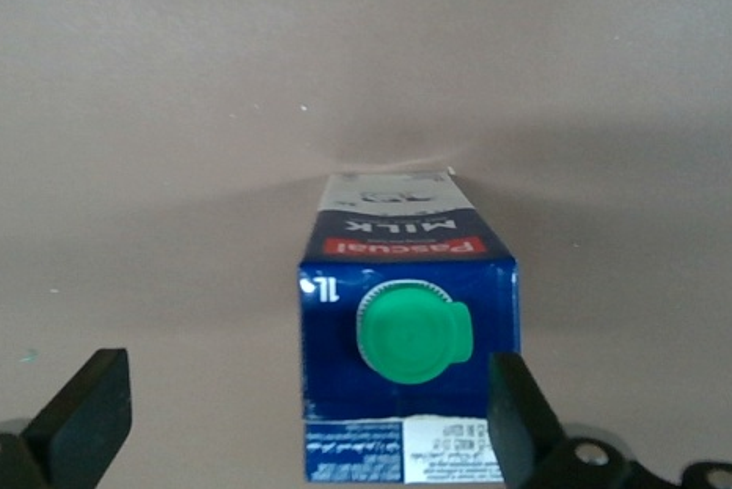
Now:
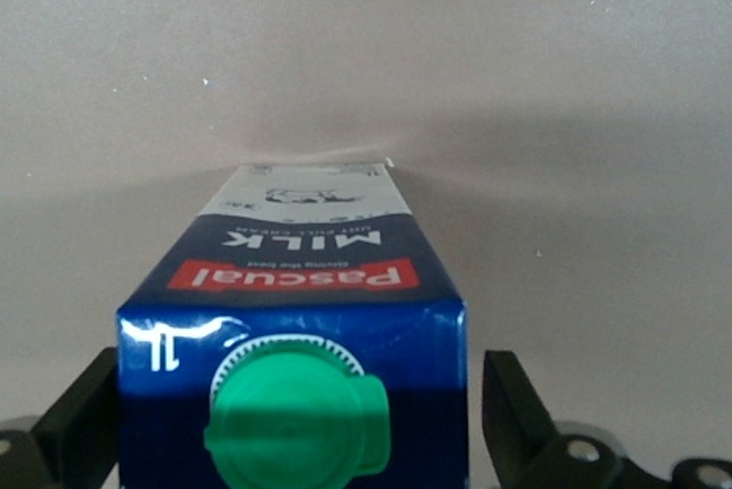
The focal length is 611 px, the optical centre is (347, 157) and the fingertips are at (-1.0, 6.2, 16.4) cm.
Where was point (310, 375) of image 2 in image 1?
[421, 302]
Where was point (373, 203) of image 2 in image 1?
[444, 201]
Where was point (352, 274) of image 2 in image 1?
[440, 246]
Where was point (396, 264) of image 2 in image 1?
[469, 240]
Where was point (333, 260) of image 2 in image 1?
[425, 238]
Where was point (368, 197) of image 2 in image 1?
[439, 197]
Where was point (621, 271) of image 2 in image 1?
[645, 258]
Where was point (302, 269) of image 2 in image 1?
[405, 243]
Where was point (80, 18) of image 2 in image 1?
[207, 60]
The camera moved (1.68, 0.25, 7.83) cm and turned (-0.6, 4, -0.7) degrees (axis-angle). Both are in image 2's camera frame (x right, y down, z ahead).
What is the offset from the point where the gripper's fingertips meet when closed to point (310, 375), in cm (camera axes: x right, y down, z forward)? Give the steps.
Match in image 1: (421, 302)
Lens distortion: small
Corrected for the turn = (421, 302) rotated by (0.6, -4, 0.7) degrees = (376, 295)
Shift in y = 295 - 375 = -80 px
Pixels from centre = 295 - 157 = 138 px
Depth = (focal length * move down - pixels from centre * move ahead) / shift = (611 * 0.25 - 138 * 7.83) / (-80) = (152.75 - 1080.54) / (-80) = -927.79 / (-80) = 11.6 cm
Right of the camera = (x - centre x) * depth / focal length = (310 - 347) * 11.6 / 611 = -0.7 cm
Down from the camera = (y - centre y) * depth / focal length = (375 - 157) * 11.6 / 611 = 4.1 cm
From the fingertips = (right, down, depth) - fingertips = (-0.7, 4.1, 11.6) - (-1.0, 6.2, 16.4) = (0.3, -2.1, -4.8) cm
Between the fingers? no
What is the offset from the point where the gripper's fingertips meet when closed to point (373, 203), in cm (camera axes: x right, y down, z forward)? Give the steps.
Match in image 1: (444, 201)
Lens distortion: small
Corrected for the turn = (444, 201) rotated by (0.6, -4, 0.7) degrees = (400, 195)
Shift in x = 400 - 373 = 27 px
Pixels from centre = 400 - 347 = 53 px
Depth = (focal length * move right - pixels from centre * move ahead) / shift = (611 * 1.68 - 53 * 7.83) / 27 = (1026.48 - 414.99) / 27 = 611.49 / 27 = 22.6 cm
Right of the camera = (x - centre x) * depth / focal length = (373 - 347) * 22.6 / 611 = 1.0 cm
Down from the camera = (y - centre y) * depth / focal length = (203 - 157) * 22.6 / 611 = 1.7 cm
From the fingertips = (right, down, depth) - fingertips = (1.0, 1.7, 22.6) - (-1.0, 6.2, 16.4) = (2.0, -4.5, 6.2) cm
Between the fingers? no
